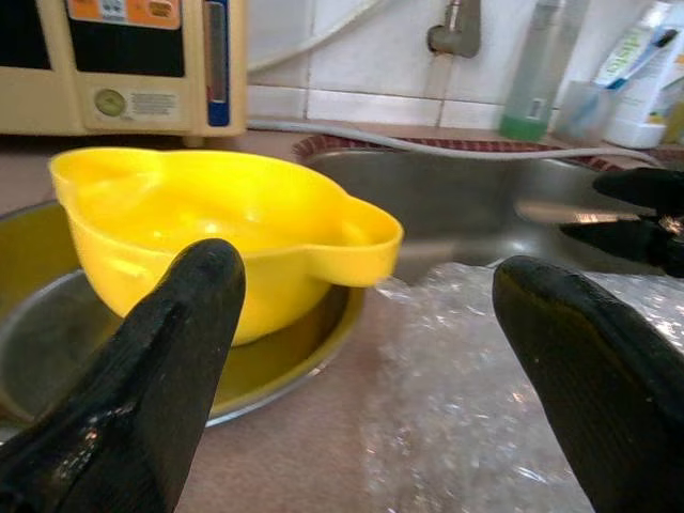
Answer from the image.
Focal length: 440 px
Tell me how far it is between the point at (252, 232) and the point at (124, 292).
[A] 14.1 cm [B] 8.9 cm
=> [B] 8.9 cm
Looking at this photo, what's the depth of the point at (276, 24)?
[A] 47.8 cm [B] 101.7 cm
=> [A] 47.8 cm
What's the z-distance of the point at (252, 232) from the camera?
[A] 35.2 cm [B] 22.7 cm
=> [B] 22.7 cm
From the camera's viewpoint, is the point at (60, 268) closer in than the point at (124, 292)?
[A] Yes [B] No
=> [B] No
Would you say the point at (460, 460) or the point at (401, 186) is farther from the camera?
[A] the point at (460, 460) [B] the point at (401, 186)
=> [B] the point at (401, 186)
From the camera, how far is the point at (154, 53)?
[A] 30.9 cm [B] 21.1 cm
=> [A] 30.9 cm
